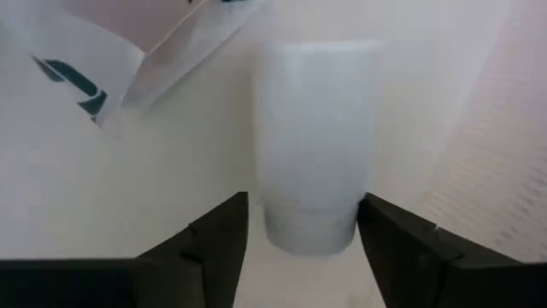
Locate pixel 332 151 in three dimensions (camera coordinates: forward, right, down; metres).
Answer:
(0.085, 0.018, -0.001)

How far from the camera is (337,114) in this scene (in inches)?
3.22

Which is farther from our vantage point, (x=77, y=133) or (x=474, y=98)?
(x=474, y=98)

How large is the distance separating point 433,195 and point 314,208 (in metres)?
0.094

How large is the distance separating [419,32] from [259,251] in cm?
12.6

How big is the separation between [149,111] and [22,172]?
0.173 feet

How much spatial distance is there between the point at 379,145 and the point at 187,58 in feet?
0.309

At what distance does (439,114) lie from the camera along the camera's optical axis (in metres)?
0.135

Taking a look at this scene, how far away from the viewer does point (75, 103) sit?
101 millimetres

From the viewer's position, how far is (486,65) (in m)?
0.131

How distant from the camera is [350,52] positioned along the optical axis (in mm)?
78

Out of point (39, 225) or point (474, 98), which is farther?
point (474, 98)

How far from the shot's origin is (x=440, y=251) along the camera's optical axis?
0.059 m

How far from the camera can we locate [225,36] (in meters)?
0.104

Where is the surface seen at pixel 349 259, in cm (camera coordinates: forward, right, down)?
(15.3, 4.1, 5.8)

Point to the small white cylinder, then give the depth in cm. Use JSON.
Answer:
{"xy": [312, 128], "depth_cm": 8.2}

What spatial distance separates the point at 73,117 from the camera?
0.102 metres
